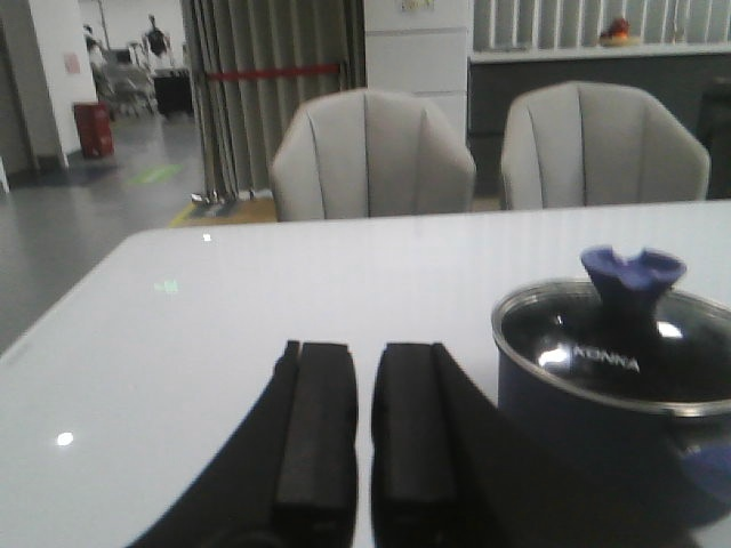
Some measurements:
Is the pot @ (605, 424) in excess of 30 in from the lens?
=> No.
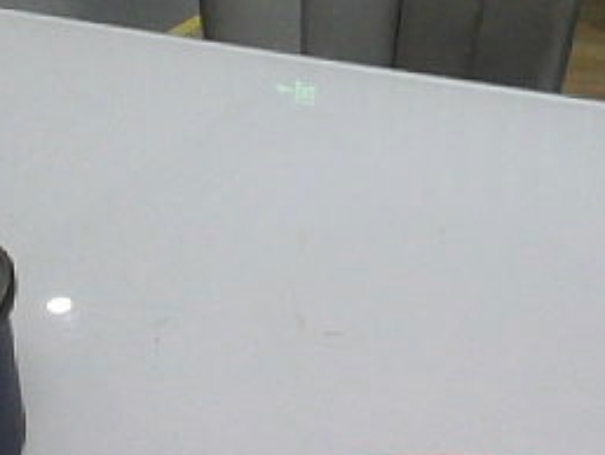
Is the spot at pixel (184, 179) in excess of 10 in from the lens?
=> Yes.
